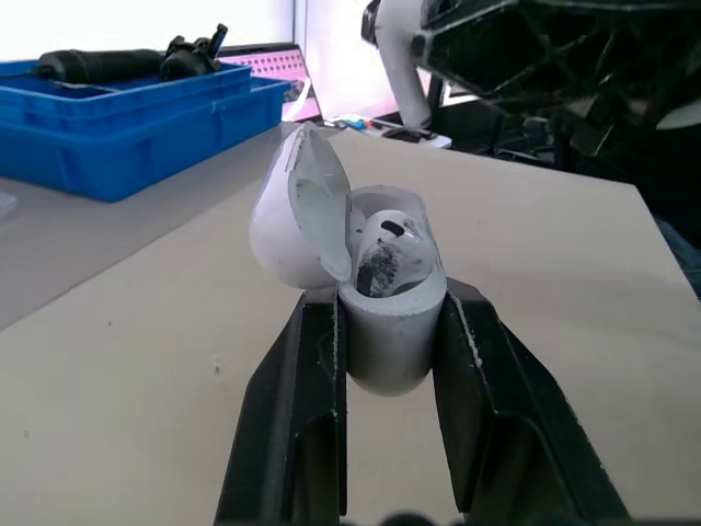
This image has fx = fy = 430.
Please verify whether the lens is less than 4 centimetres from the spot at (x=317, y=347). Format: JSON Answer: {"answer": false}
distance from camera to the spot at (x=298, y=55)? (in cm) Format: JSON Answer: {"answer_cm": 115.2}
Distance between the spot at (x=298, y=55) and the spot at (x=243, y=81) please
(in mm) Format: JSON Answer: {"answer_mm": 705}
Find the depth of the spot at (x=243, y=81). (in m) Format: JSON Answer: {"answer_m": 0.531}
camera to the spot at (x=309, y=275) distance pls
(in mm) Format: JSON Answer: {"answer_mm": 72}
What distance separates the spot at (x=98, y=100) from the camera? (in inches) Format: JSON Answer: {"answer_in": 13.4}
